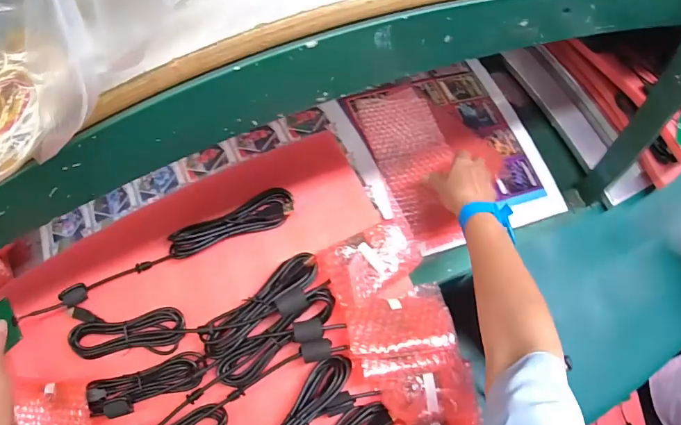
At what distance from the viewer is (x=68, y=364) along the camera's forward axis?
0.402 meters

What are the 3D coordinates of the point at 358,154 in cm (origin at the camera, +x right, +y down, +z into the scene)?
(3.1, -9.4, 69.1)

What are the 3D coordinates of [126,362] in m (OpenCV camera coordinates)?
(-0.230, 0.162, 0.403)

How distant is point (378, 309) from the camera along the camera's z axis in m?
0.442

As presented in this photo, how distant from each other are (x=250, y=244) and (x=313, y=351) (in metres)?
0.137

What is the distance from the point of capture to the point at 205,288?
44.3cm

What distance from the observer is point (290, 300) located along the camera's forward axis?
0.405 meters

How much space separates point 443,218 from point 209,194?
352 mm

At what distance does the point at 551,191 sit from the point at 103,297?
691 mm

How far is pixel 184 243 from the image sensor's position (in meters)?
0.448

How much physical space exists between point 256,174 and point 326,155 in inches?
3.47

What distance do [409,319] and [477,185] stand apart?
0.201 m

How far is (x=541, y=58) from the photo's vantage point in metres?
0.806

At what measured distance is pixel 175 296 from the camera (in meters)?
0.436

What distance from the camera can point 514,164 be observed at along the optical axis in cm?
68.9

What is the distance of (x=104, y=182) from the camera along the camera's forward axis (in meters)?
0.214

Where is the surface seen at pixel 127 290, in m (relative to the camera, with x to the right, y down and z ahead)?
(-0.239, 0.085, 0.435)
